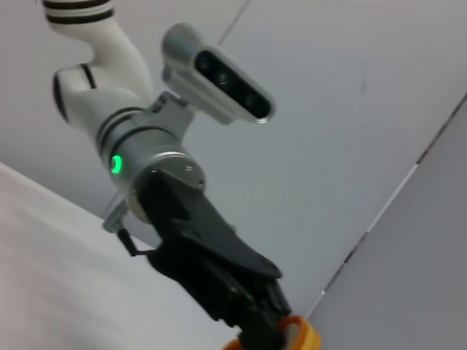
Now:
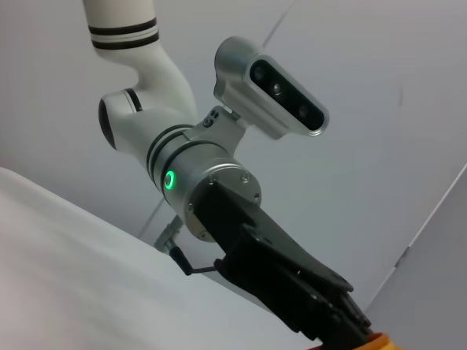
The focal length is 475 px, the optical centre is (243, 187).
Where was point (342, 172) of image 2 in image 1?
[304, 156]
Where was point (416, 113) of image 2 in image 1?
[377, 101]
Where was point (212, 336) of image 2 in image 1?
[167, 313]
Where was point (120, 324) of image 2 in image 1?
[74, 299]
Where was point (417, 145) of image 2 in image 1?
[377, 132]
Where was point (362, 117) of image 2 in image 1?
[325, 103]
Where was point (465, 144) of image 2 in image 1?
[423, 133]
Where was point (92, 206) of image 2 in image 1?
[51, 182]
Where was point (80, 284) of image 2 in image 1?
[34, 259]
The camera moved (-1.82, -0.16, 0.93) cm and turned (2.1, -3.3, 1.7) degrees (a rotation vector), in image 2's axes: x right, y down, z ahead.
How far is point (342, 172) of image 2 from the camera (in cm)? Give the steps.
Same point in image 1: (304, 156)
Lens distortion: small
Without the rotation = (304, 156) rotated by (-2.1, 3.3, -1.7) degrees = (331, 171)
Parallax in x = 331 − 342 = -11 px
Pixels from centre = 331 − 243 = 88 px
Depth = (focal length × move right − pixels from centre × move ahead) / parallax = (475 × (-1.82) − 88 × 0.93) / (-11) = (-864.5 − 81.84) / (-11) = -946.34 / (-11) = 86.0 cm
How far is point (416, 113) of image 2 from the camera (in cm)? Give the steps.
Same point in image 1: (377, 101)
Lens distortion: small
Without the rotation = (377, 101) rotated by (-2.1, 3.3, -1.7) degrees = (404, 113)
Parallax in x = 404 − 416 = -12 px
Pixels from centre = 404 − 243 = 161 px
Depth = (focal length × move right − pixels from centre × move ahead) / parallax = (475 × (-1.82) − 161 × 0.93) / (-12) = (-864.5 − 149.73) / (-12) = -1014.23 / (-12) = 84.5 cm
